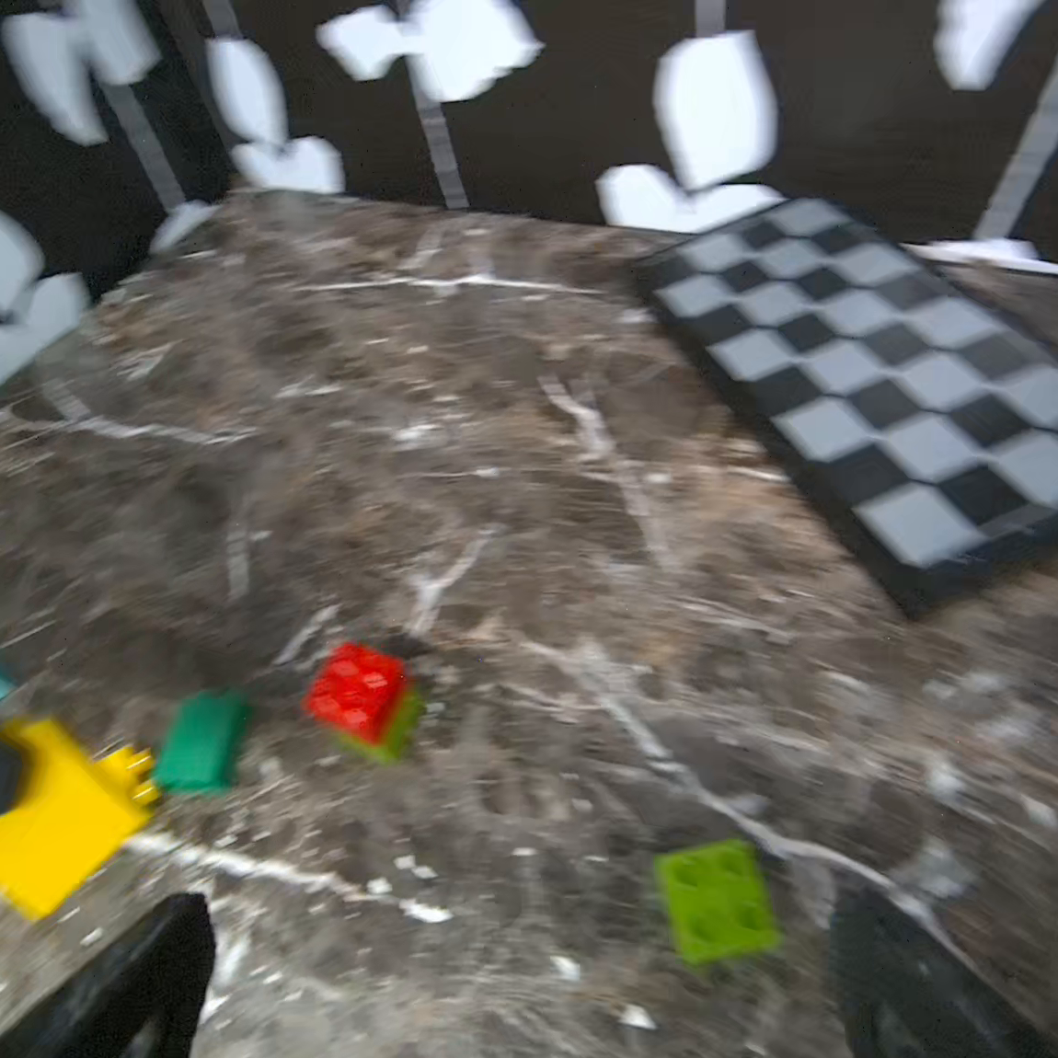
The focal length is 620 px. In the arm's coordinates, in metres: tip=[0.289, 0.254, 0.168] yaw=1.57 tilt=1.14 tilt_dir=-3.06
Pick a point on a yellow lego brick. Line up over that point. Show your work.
Yellow lego brick: pixel (39, 848)
Where the gripper would land: (589, 1021)
Offset right in the image ≈ -0.157 m
Offset up in the image ≈ 0.033 m
Image right, in the arm's axes = (cos(yaw), sin(yaw)) = (cos(1.57), sin(1.57)) = (0.001, 1.000)
Image up, in the arm's axes = (-sin(yaw), cos(yaw)) = (-1.000, 0.001)
Move = offset right × image right + offset up × image up = -0.157 × (0.001, 1.000) + 0.033 × (-1.000, 0.001) = (-0.033, -0.157) m
Target = tip + move = (0.289, 0.254) + (-0.033, -0.157) = (0.256, 0.097) m
Distance to move = √((-0.033)² + (-0.157)²) = 0.160 m
Lined up before moving (within 0.02 m)? 0.160 ≥ 0.02, so no
